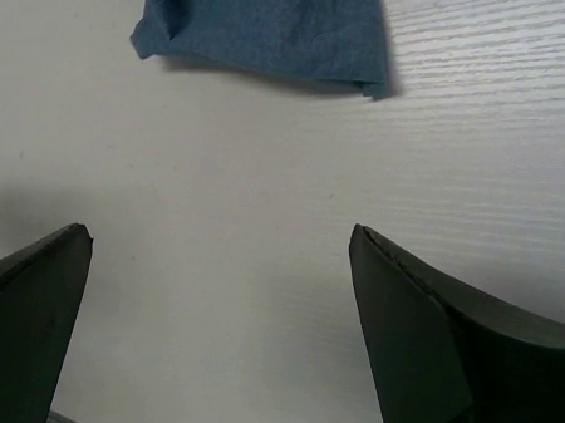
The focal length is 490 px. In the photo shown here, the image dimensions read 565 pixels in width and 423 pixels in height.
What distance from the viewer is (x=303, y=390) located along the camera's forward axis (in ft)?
0.882

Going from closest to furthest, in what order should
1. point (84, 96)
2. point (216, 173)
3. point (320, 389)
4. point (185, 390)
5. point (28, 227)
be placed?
point (320, 389) < point (216, 173) < point (185, 390) < point (84, 96) < point (28, 227)

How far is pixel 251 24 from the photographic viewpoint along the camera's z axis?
0.229 metres

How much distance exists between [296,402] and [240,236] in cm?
9.4

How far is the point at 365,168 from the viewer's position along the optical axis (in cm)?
24.2

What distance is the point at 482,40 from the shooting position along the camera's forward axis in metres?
0.212

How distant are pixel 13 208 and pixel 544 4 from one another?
38.4 cm

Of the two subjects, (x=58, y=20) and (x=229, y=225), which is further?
(x=58, y=20)

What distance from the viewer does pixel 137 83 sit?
30.9 centimetres

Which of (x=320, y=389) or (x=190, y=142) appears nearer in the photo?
(x=320, y=389)

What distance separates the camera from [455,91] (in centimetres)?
22.0

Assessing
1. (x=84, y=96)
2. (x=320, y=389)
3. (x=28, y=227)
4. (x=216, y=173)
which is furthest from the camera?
(x=28, y=227)

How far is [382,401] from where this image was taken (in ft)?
0.409

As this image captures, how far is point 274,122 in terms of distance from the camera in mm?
264

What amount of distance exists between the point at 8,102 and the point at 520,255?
0.379 meters

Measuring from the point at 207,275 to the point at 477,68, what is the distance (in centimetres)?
18.1

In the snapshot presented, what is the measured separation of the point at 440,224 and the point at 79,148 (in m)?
0.249

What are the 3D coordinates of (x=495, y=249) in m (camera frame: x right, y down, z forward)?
(0.090, 0.016, 0.218)

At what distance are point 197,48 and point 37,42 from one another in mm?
195

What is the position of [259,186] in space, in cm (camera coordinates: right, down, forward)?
(-1.3, -1.4, 27.1)

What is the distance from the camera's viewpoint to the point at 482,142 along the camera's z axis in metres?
0.216

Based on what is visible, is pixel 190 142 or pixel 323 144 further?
pixel 190 142

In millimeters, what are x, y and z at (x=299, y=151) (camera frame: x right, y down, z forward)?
(9, -32, 258)
